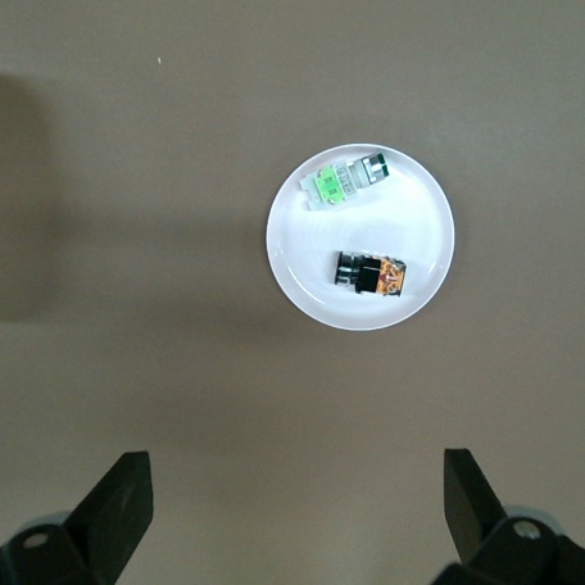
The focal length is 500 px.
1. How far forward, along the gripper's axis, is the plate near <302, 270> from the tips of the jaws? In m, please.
0.352 m
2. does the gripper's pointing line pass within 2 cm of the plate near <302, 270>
nope
